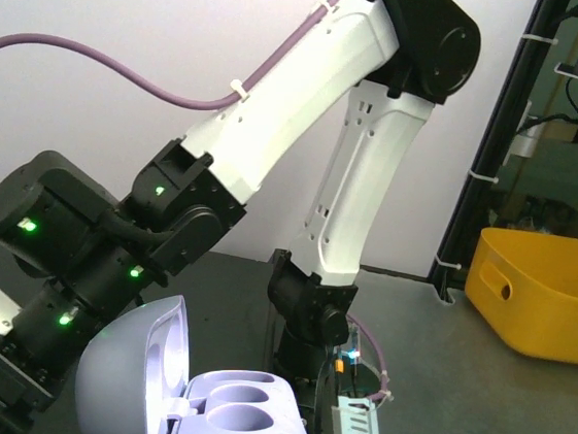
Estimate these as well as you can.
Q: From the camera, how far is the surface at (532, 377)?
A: Estimated at 0.648 meters.
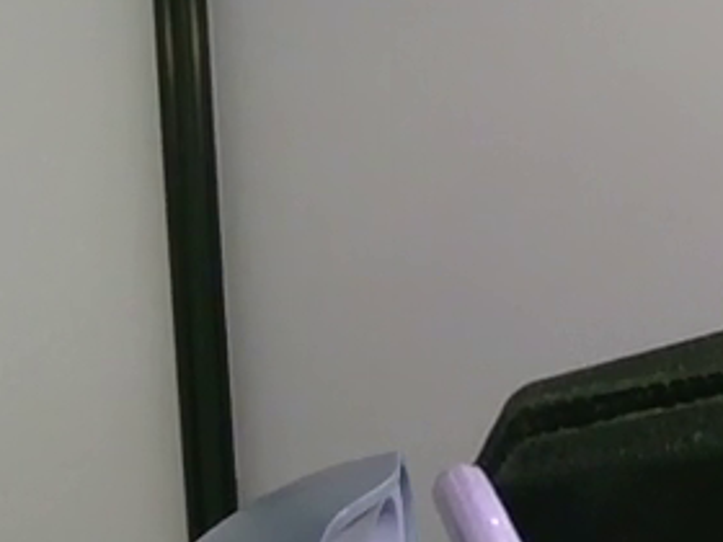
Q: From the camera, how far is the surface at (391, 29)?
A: Estimated at 0.809 meters.
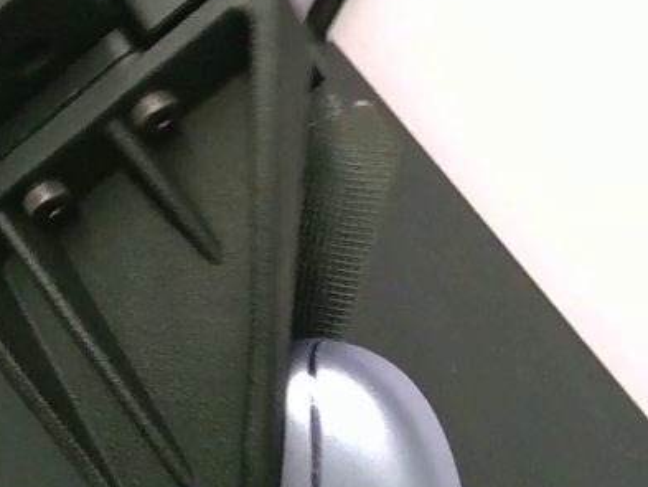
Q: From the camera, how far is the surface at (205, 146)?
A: Estimated at 0.104 meters.
